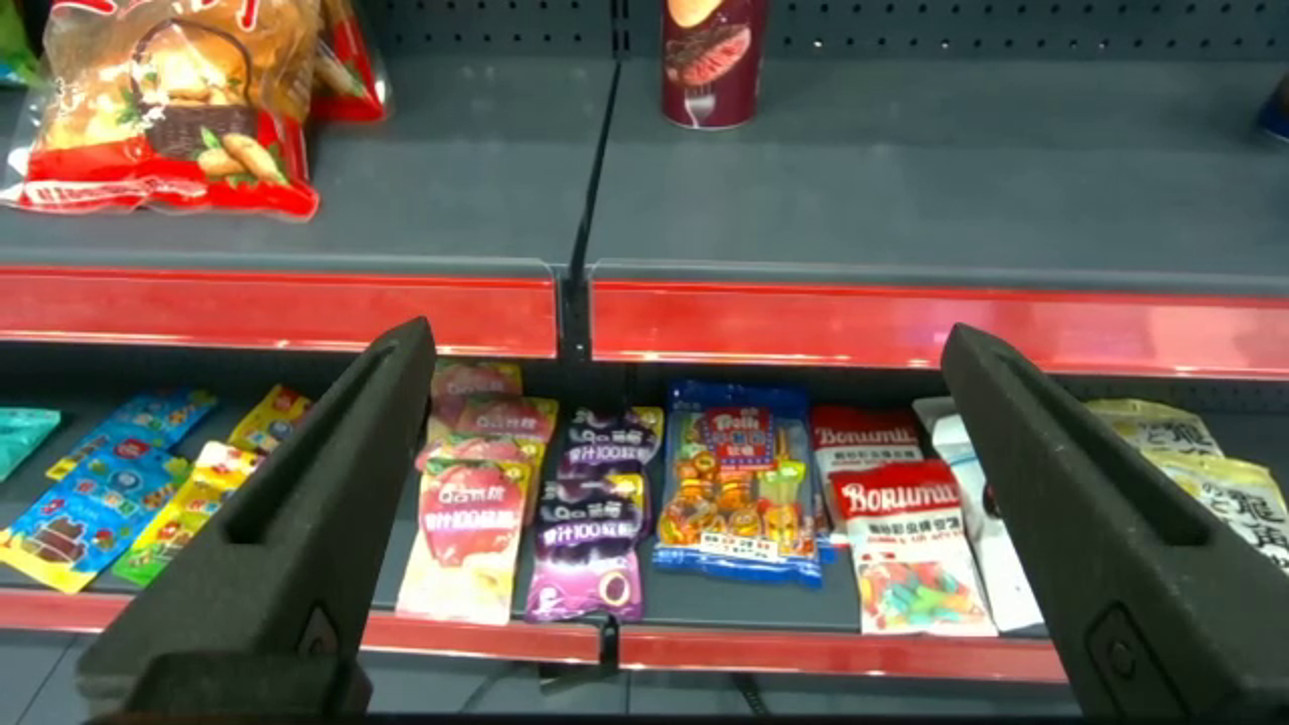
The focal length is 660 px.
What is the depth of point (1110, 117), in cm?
43.1
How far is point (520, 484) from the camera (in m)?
0.65
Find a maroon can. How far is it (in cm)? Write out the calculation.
Pixel: (713, 29)
Opposite edges: (663, 64), (760, 64)
Size in the image = 760 − 663 = 97 px
Physical size ≈ 6.0 cm
Depth = focal length × physical size ÷ size in the image = 660 × 6.0 ÷ 97 = 40.8 cm
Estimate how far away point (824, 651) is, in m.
0.59
